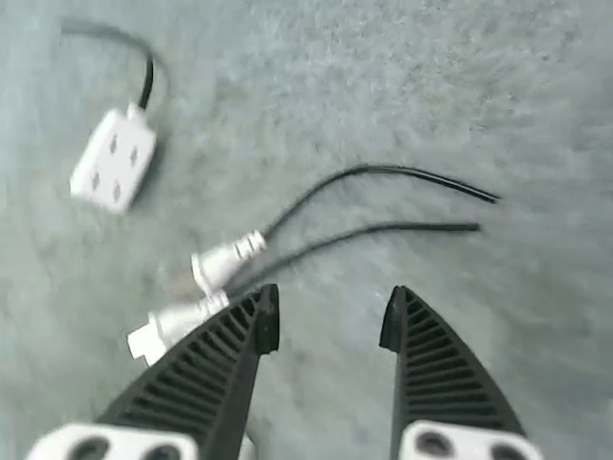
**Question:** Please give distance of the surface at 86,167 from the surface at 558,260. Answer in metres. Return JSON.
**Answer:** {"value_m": 0.261}

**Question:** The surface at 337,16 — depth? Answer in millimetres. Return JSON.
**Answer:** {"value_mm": 291}

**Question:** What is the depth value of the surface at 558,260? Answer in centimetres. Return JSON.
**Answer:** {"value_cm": 19.5}

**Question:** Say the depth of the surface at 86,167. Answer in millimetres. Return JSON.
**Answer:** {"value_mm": 266}

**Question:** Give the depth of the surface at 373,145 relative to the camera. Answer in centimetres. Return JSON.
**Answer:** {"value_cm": 25.0}

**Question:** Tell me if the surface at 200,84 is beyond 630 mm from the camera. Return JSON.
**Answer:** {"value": false}

